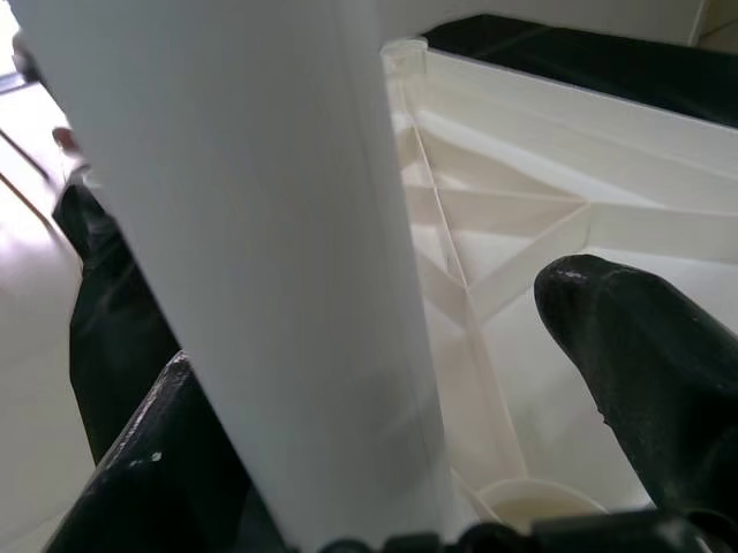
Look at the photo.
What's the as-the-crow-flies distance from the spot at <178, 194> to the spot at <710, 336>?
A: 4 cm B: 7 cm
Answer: B: 7 cm
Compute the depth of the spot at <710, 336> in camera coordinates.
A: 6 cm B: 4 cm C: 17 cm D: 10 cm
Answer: A: 6 cm
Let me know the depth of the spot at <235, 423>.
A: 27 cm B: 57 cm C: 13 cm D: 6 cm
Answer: D: 6 cm
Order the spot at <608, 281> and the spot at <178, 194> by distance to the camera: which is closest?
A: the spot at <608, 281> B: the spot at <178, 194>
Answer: B: the spot at <178, 194>
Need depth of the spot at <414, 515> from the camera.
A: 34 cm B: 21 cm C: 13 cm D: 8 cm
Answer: D: 8 cm
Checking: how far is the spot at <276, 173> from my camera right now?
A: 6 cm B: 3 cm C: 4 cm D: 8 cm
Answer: A: 6 cm
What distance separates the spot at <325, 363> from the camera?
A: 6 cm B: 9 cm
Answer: A: 6 cm
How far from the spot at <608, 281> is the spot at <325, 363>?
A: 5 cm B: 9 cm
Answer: A: 5 cm
